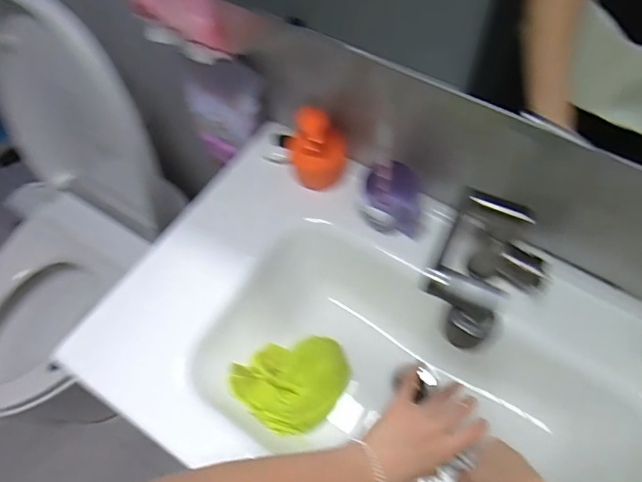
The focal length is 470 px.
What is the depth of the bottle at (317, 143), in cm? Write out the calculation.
Endpoints: (316, 107), (317, 191)
Actual span ≈ 12.1 cm
Span in pixels = √((317 - 316)² + (191 - 107)²) = 84 px
Distance = focal length · actual span / span in pixels = 470 · 12.1 / 84 = 67.7 cm
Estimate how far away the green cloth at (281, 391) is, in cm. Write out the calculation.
Endpoints: (227, 379), (350, 379)
Actual span ≈ 17.7 cm
Span in pixels = 350 - 227 = 123 px
Distance = focal length · actual span / span in pixels = 470 · 17.7 / 123 = 67.6 cm
